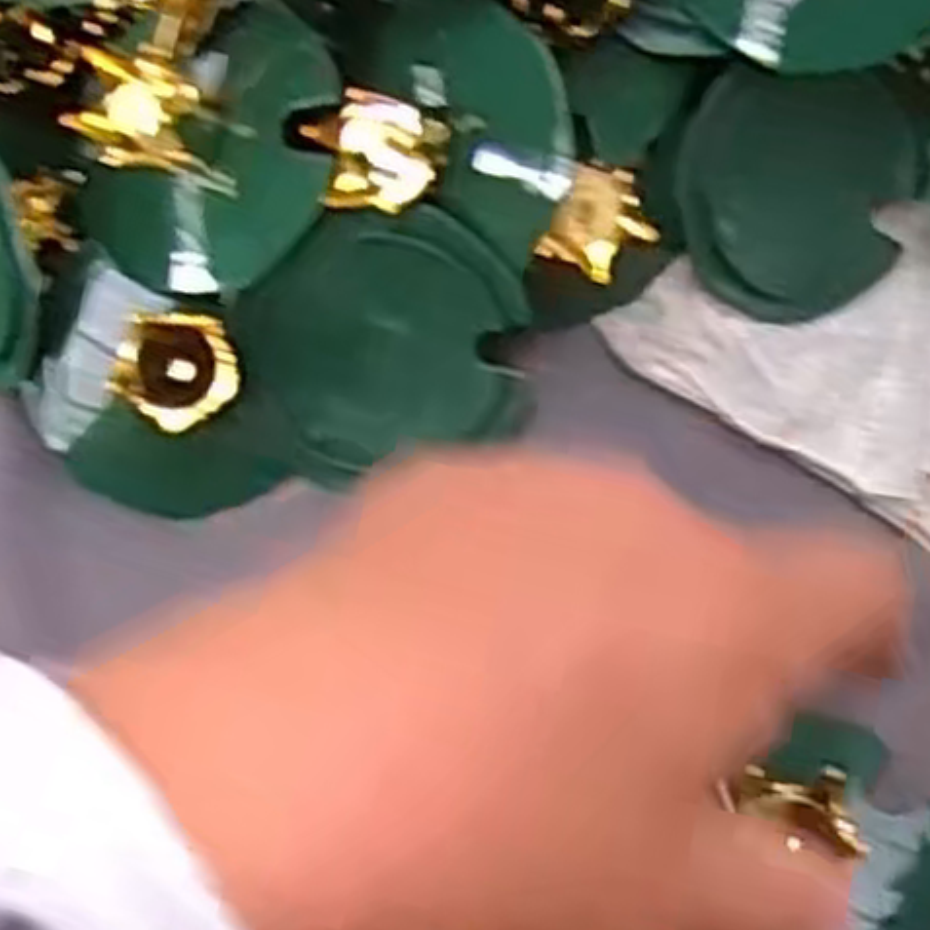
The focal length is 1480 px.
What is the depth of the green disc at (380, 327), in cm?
37.1
